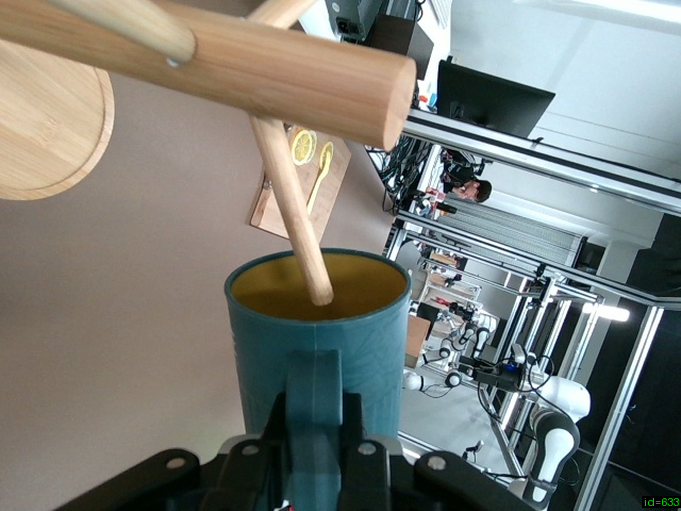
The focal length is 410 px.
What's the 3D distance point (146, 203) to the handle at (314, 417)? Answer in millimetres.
It comes to 379 millimeters.

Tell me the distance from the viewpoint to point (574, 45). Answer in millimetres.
Approximately 2940 millimeters.

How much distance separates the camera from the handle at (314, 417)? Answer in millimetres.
Its depth is about 134 millimeters.

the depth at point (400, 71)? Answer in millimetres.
The depth is 102 millimeters.

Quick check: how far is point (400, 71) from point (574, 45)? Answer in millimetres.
Just about 3610 millimeters.

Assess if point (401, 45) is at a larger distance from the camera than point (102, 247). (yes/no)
yes

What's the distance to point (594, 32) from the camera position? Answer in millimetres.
2791 millimeters from the camera.

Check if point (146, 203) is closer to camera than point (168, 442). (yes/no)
yes

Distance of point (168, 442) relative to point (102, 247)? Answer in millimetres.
Somewhere around 399 millimeters.

